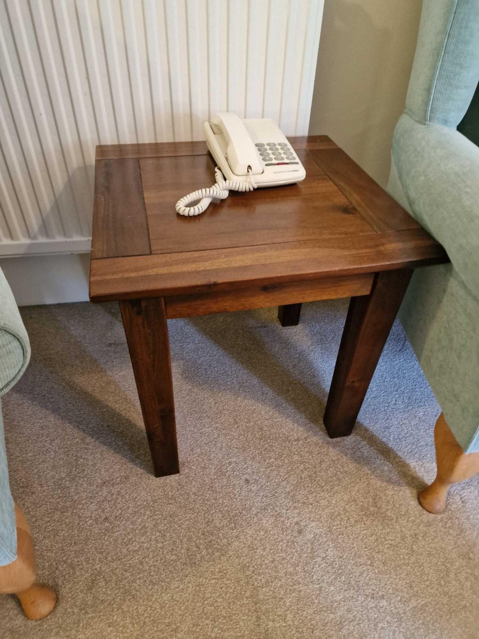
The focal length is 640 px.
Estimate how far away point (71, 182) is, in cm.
144.7
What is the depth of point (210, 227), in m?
1.113
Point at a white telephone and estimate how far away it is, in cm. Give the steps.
Location: (244, 159)
Endpoints: (177, 202), (285, 138)
Size in the image = √((285 - 177)² + (202 - 138)²) = 126 px
Physical size ≈ 24.1 cm
Distance = focal length × physical size / size in the image = 640 × 24.1 / 126 = 122.4 cm
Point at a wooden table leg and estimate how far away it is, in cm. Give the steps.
Location: (152, 377)
Endpoints: (141, 300), (168, 473)
Size in the image = √((168 - 141)² + (473 - 300)²) = 175 px
Physical size ≈ 30.8 cm
Distance = focal length × physical size / size in the image = 640 × 30.8 / 175 = 112.6 cm
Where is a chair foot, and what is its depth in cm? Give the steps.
Location: (37, 601)
Endpoints: (20, 602), (56, 600)
Size in the image = √((56 - 20)² + (602 - 600)²) = 36 px
Physical size ≈ 6.3 cm
Distance = focal length × physical size / size in the image = 640 × 6.3 / 36 = 112.0 cm
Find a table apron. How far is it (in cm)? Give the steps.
Location: (268, 296)
Endpoints: (167, 307), (372, 282)
Size in the image = √((372 - 167)² + (307 - 282)²) = 207 px
Physical size ≈ 35.0 cm
Distance = focal length × physical size / size in the image = 640 × 35.0 / 207 = 108.2 cm
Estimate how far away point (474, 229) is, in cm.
101.8
